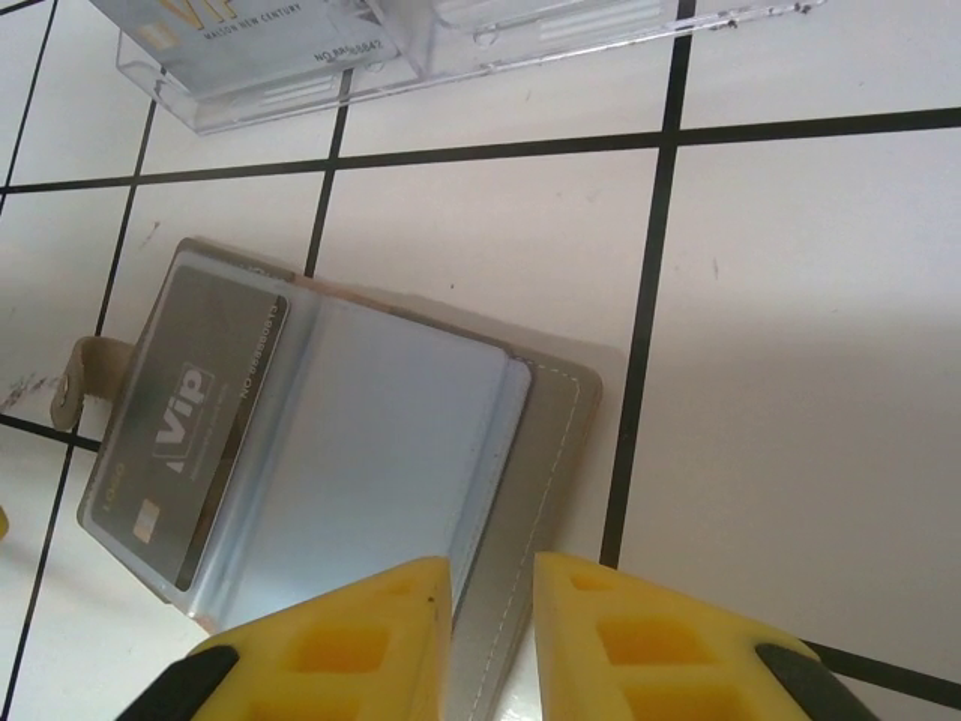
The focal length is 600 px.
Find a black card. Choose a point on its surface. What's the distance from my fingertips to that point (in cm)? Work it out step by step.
Where the fingertips would meet: pixel (493, 585), depth ≈ 9.3 cm
Black card: pixel (207, 349), depth ≈ 17.4 cm
Forward = object depth − fingertip depth = 17.4 − 9.3 = 8.1 cm
Right of the fingertips ≈ -8.2 cm
Down from the fingertips ≈ -4.0 cm
Total distance = √(forward² + right² + down²) = √(8.1² + (-8.2)² + (-4.0)²) = 12.2 cm
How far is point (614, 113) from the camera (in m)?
0.138
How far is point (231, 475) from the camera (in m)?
0.160
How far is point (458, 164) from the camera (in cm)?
15.6
